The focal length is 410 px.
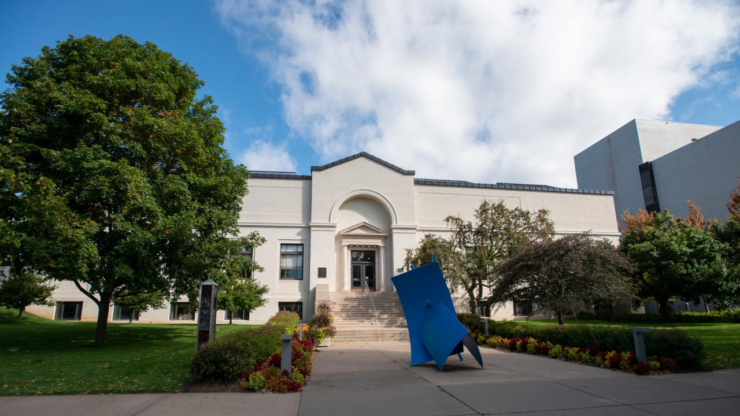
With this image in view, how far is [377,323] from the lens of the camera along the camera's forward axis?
76.5 ft

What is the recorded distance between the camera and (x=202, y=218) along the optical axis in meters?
15.1

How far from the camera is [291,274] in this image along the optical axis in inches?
1129

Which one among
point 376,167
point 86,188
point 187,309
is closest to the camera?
point 86,188

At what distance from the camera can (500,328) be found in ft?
54.2

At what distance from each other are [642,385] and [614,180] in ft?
184

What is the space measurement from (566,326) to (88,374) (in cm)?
1360

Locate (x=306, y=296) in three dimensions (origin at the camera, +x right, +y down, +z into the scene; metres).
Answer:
(-4.35, 6.09, 27.89)

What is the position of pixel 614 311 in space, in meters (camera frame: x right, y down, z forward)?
(18.20, 7.67, 30.19)

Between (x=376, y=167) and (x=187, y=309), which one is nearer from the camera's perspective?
(x=187, y=309)

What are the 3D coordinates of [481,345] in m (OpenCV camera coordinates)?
(4.65, 5.74, 16.98)

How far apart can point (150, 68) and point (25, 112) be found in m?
4.14

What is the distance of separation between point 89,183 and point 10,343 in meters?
7.70

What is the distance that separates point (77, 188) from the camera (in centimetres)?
1290

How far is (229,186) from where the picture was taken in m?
16.6

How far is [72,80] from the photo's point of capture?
14.1 meters

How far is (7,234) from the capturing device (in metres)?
11.5

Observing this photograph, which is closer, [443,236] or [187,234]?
[187,234]

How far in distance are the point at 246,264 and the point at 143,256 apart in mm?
4938

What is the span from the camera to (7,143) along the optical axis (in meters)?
13.1

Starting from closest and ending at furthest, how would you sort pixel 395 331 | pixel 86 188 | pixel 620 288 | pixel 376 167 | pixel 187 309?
pixel 86 188, pixel 620 288, pixel 395 331, pixel 187 309, pixel 376 167

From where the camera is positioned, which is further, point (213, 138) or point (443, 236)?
point (443, 236)

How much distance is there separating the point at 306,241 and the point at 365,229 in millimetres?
4452
